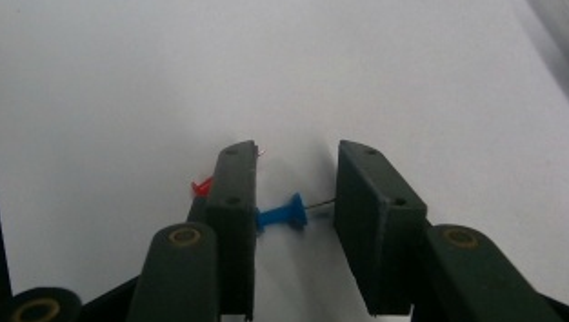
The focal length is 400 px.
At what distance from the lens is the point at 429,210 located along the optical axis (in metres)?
0.114

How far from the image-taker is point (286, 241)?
4.32 inches

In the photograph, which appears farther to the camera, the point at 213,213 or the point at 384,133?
the point at 384,133

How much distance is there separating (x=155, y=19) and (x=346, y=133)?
7.1 centimetres

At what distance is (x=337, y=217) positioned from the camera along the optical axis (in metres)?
0.111

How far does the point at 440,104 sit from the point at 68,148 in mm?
112

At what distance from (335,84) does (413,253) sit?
6.2cm

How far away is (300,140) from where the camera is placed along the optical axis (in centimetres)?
11.7

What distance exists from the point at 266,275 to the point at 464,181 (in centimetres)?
6.2

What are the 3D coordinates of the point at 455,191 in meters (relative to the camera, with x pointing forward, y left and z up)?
(0.115, -0.048, -0.009)

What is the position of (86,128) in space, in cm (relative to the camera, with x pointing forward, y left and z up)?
(11.6, 6.0, 1.0)

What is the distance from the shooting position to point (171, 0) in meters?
0.127

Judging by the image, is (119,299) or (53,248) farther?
(53,248)

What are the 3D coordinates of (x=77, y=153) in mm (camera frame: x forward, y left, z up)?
(114, 62, 2)

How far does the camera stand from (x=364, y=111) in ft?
0.394

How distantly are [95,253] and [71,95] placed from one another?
0.161 feet

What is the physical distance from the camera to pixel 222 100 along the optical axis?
11.9 cm

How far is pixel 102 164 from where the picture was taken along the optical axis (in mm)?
113

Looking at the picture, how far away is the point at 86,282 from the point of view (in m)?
0.105

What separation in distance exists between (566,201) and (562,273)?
2.0 cm

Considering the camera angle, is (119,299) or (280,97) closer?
(119,299)
